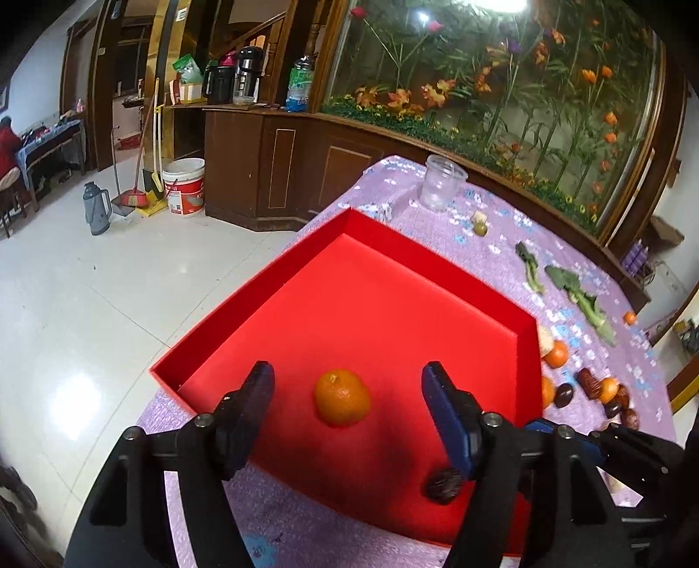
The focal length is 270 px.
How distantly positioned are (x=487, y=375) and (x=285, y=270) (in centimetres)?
19.4

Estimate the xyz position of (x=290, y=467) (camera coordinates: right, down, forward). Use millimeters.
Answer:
(-32, 95, 123)

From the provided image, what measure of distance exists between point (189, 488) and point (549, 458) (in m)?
0.100

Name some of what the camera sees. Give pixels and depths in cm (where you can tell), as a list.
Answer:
- floor (66, 306)
- purple floral tablecloth (494, 245): 41.4 cm

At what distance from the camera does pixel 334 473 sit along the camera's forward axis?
0.127 m

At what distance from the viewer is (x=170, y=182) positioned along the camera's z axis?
1.336 m

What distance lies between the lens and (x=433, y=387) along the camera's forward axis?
10.0 cm

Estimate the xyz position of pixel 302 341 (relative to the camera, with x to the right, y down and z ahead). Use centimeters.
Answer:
(-3.2, 3.2, 18.4)

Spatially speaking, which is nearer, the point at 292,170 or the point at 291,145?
the point at 291,145

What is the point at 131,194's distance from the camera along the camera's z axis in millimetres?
1408

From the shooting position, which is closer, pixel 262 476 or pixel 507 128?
pixel 262 476

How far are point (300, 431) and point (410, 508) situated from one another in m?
0.083

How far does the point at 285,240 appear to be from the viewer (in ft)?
5.057

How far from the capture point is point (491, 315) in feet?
0.852

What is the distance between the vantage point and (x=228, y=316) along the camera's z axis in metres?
0.156

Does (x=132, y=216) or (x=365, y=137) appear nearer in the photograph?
(x=365, y=137)

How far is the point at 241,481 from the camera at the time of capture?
4.48 inches

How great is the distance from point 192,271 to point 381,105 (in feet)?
4.195
